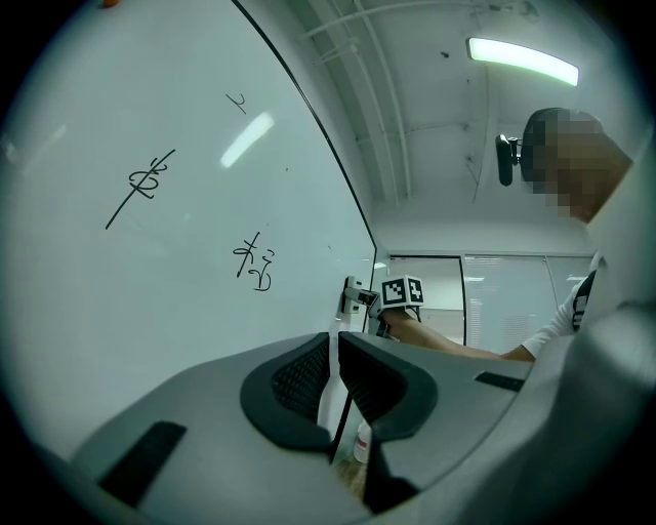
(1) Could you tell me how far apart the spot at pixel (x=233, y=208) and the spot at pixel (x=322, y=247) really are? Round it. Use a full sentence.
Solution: The distance from the spot at pixel (x=233, y=208) to the spot at pixel (x=322, y=247) is 21cm.
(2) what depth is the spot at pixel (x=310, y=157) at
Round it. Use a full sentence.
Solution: The spot at pixel (x=310, y=157) appears at a camera distance of 31cm.
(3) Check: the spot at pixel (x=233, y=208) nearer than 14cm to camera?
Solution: No
